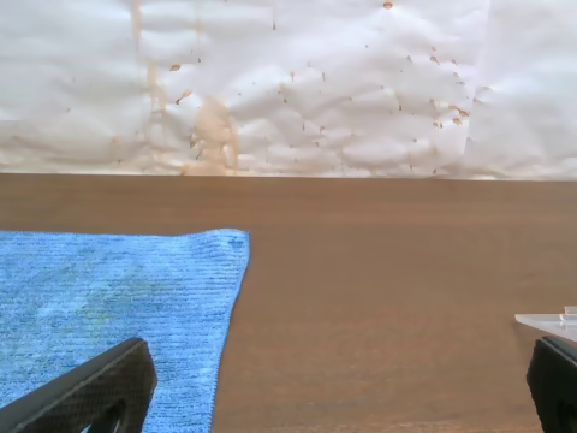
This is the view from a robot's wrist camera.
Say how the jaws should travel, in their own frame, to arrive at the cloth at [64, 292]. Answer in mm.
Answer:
The gripper should go 259mm left, 146mm down and 199mm forward.
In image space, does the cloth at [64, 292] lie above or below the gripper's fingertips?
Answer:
In the picture, the cloth at [64, 292] is above the gripper's fingertips.
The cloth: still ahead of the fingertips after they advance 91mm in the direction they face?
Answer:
yes
